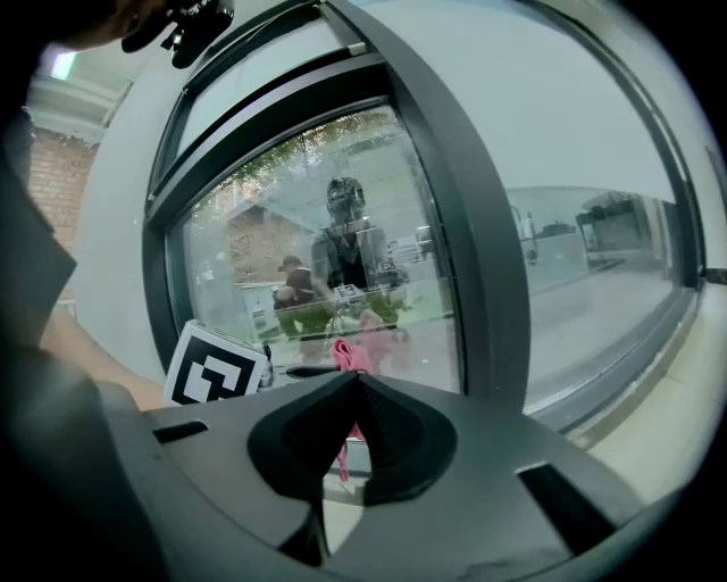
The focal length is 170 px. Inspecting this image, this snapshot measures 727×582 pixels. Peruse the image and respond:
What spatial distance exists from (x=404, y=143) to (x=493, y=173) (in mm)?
221

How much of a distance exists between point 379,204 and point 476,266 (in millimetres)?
238

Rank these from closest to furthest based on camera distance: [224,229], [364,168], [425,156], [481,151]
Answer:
[481,151], [425,156], [364,168], [224,229]

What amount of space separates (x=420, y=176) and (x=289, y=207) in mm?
314

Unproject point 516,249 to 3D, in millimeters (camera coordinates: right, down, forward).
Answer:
(182, -45, 158)

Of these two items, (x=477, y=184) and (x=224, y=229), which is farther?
(x=224, y=229)

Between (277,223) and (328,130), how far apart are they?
264 mm

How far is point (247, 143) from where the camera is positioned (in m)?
0.29

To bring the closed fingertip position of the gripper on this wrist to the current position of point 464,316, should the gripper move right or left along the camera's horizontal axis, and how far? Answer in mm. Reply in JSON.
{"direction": "right", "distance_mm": 178}

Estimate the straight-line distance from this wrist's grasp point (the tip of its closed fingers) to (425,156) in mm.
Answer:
328

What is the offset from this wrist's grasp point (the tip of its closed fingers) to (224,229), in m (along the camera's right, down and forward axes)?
(-0.418, -0.235, 0.328)

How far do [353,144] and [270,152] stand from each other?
21.7 cm

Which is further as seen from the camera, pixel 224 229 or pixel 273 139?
pixel 224 229

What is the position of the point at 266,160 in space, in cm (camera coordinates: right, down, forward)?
(-25.0, -33.5, 35.7)

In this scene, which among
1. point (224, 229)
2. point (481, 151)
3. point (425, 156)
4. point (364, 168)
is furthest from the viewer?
point (224, 229)

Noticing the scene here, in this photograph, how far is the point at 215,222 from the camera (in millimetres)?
434

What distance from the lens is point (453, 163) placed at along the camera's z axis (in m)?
0.17

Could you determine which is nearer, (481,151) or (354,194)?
(481,151)

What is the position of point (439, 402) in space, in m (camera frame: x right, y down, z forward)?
(0.034, 0.051, 0.063)

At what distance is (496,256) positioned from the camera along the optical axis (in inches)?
6.59

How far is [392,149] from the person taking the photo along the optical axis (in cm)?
30.2

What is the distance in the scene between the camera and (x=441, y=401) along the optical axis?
64mm

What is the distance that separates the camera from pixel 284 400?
6.4 centimetres

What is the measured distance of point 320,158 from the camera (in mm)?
344

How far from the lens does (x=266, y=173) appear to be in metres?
0.37

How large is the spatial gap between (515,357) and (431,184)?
29.3 cm
